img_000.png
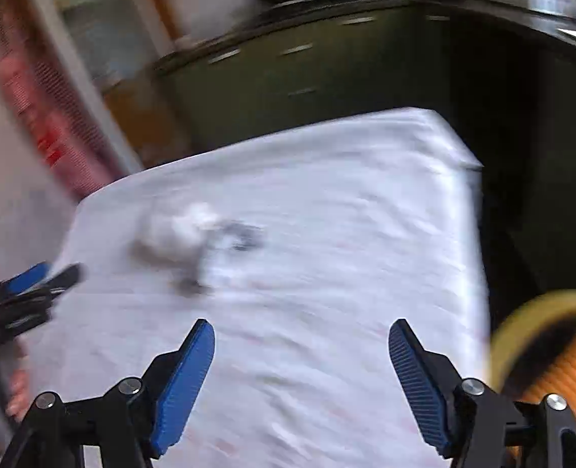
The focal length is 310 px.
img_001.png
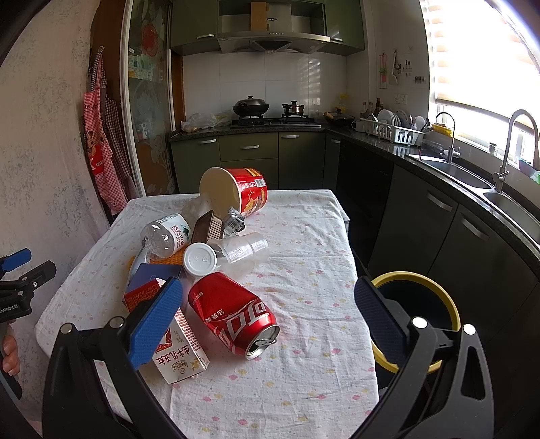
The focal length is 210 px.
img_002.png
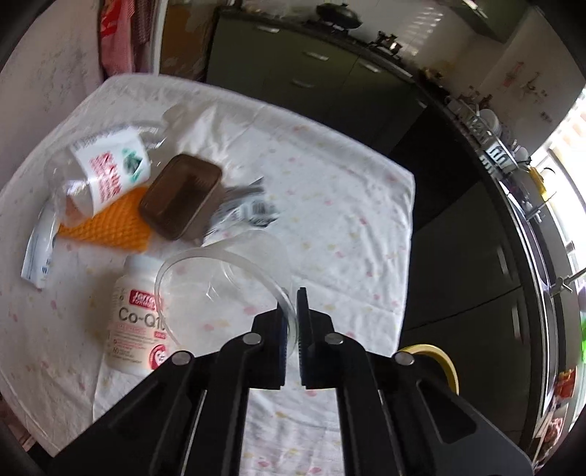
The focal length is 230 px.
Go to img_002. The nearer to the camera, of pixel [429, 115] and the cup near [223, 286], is the cup near [223, 286].
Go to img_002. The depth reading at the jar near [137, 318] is eleven centimetres.
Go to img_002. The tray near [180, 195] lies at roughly sixteen centimetres from the camera.
